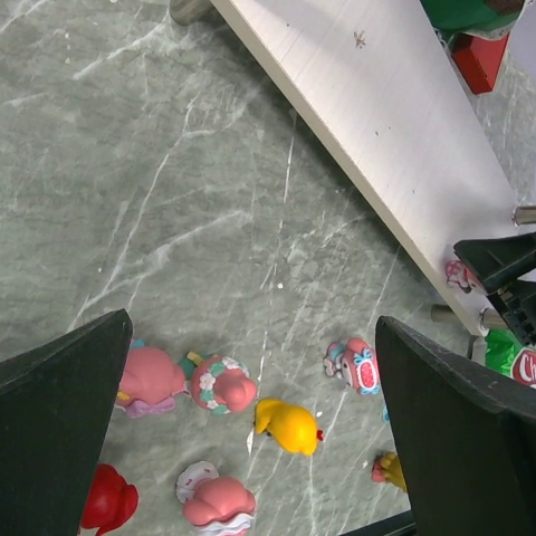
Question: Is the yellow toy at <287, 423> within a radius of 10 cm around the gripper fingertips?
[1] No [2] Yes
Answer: [1] No

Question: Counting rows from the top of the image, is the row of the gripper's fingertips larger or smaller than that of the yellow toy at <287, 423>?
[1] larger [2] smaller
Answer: [2] smaller

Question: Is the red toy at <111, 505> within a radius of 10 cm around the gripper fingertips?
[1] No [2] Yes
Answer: [1] No

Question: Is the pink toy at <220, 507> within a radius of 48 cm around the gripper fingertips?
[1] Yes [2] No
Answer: [1] Yes

